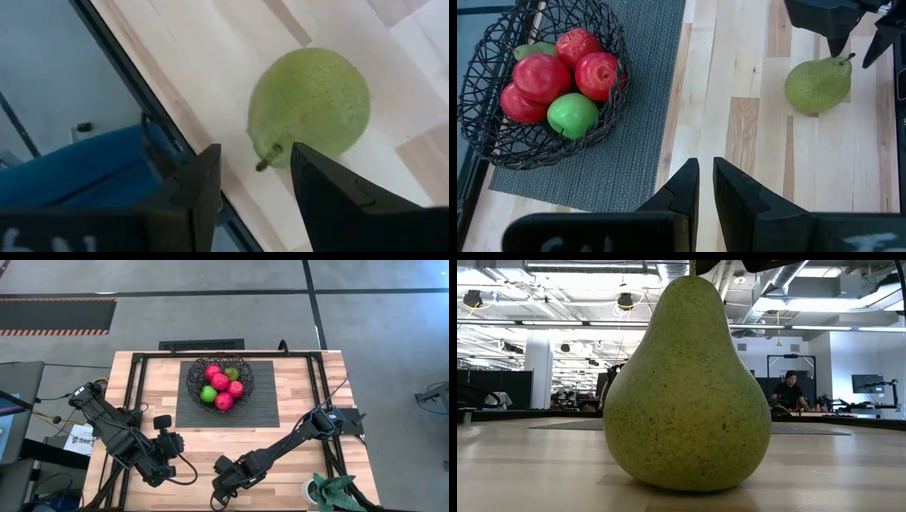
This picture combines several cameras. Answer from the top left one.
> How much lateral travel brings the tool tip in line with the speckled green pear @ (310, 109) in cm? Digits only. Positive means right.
+2.9
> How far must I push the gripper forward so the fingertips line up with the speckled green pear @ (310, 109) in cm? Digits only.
3.1
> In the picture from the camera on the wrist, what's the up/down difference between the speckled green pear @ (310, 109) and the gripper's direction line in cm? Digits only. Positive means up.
+0.9
